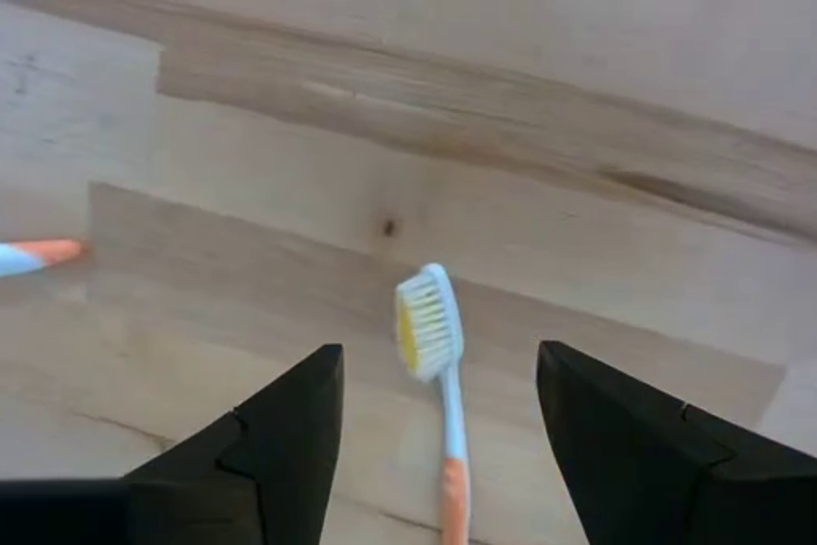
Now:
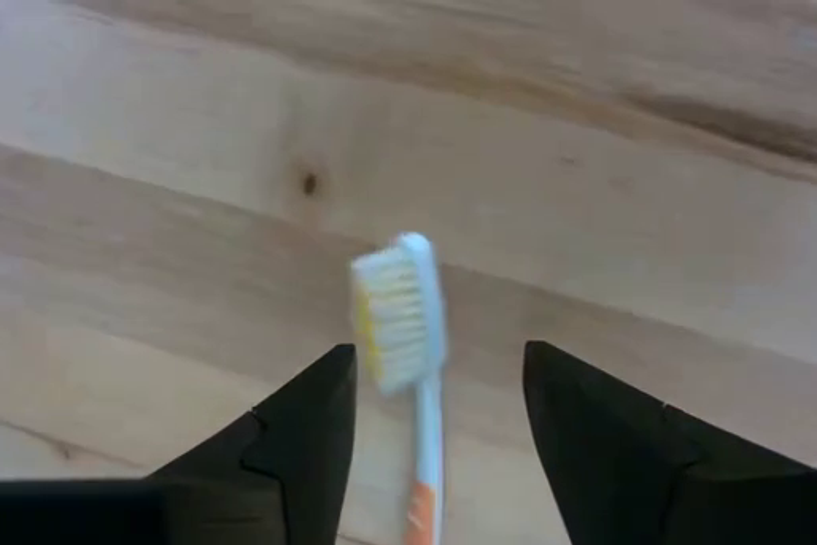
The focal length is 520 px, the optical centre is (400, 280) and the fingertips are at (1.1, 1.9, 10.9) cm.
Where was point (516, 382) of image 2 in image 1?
[527, 373]
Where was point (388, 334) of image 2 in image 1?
[421, 336]
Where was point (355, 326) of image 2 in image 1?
[400, 331]
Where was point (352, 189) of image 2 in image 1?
[418, 233]
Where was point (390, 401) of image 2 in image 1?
[429, 391]
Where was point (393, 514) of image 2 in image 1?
[431, 492]
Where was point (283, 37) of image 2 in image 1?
[376, 130]
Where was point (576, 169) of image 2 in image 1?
[572, 220]
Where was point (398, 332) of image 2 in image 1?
[427, 334]
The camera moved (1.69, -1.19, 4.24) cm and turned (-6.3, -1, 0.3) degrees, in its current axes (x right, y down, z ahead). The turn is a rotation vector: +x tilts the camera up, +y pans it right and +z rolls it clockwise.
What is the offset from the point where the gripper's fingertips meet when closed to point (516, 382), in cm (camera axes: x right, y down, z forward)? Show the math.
In image 1: (527, 373)
Lens distortion: small
Without the rotation = (527, 373) rotated by (6.3, 1, -0.3) degrees = (535, 314)
Disparity in y = 314 − 382 = -68 px
Pixels from centre = 314 − 280 = 34 px
Depth = (focal length × move down − pixels from centre × move ahead) ÷ disparity = (520 × (-1.19) − 34 × 4.24) ÷ (-68) = (-618.8 − 144.16) ÷ (-68) = -762.96 ÷ (-68) = 11.2 cm
Right of the camera = (x − centre x) × depth ÷ focal length = (516 − 400) × 11.2 ÷ 520 = 2.5 cm
Down from the camera = (y − centre y) × depth ÷ focal length = (382 − 280) × 11.2 ÷ 520 = 2.2 cm
From the fingertips = (right, down, depth) − fingertips = (2.5, 2.2, 11.2) − (1.1, 1.9, 10.9) = (1.4, 0.3, 0.3) cm
Would closing now pinch that exact spot? yes
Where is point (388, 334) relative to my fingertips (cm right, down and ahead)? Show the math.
In image 1: (421, 336)
Lens distortion: small
Without the rotation = (421, 336) rotated by (6.3, 1, -0.3) degrees = (430, 278)
Disparity in y = 278 − 334 = -56 px
Pixels from centre = 278 − 280 = -2 px
Depth = (focal length × move down − pixels from centre × move ahead) ÷ disparity = (520 × (-1.19) − (-2) × 4.24) ÷ (-56) = (-618.8 − (-8.48)) ÷ (-56) = -610.32 ÷ (-56) = 10.9 cm
Right of the camera = (x − centre x) × depth ÷ focal length = (388 − 400) × 10.9 ÷ 520 = -0.3 cm
Down from the camera = (y − centre y) × depth ÷ focal length = (334 − 280) × 10.9 ÷ 520 = 1.1 cm
From the fingertips = (right, down, depth) − fingertips = (-0.3, 1.1, 10.9) − (1.1, 1.9, 10.9) = (-1.4, -0.8, 0.0) cm
Would closing now pinch that exact spot? yes
